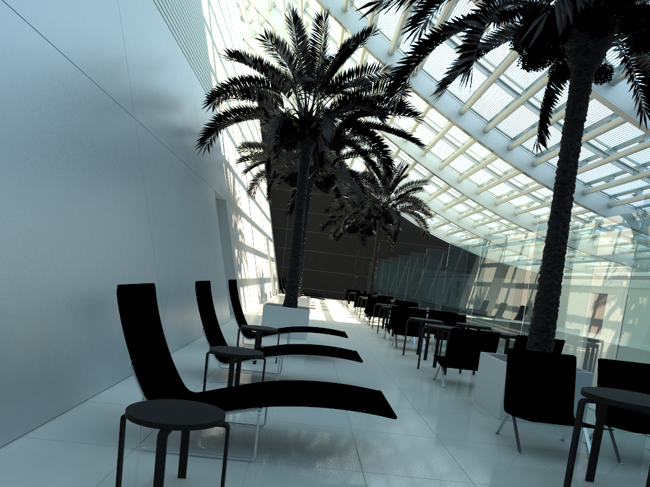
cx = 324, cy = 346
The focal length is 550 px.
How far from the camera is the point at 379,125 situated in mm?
11779

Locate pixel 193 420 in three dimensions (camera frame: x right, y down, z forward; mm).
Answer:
(-716, 403, 3023)

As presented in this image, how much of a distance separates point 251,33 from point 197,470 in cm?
2968

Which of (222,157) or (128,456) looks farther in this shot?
(222,157)

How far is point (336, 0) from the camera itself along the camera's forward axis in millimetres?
17038

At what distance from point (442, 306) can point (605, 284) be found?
280 inches

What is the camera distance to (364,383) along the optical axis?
751 centimetres

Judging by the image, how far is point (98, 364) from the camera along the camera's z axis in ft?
17.8

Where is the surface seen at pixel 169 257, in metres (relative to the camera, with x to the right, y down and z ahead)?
(-2.43, -1.39, 8.62)

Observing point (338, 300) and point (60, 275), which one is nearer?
point (60, 275)

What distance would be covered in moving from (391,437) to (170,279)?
196 inches

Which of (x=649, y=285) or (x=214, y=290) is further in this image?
(x=214, y=290)

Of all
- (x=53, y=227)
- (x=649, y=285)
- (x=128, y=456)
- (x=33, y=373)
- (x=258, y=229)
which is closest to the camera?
(x=128, y=456)

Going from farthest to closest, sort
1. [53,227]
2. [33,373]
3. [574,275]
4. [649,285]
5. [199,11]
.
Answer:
1. [199,11]
2. [574,275]
3. [649,285]
4. [53,227]
5. [33,373]

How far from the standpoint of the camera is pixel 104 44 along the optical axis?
6.63m

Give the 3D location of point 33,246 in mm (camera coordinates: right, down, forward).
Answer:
(-2312, -796, 4397)

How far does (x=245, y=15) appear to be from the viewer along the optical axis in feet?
85.5

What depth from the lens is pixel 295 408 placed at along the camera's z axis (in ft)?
18.7

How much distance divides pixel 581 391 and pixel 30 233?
4384mm

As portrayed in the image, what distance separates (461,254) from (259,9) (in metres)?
15.4

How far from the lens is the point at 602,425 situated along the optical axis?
4.35m

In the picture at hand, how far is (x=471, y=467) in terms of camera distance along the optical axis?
4.43 meters

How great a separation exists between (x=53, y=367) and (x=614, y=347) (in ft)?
21.5
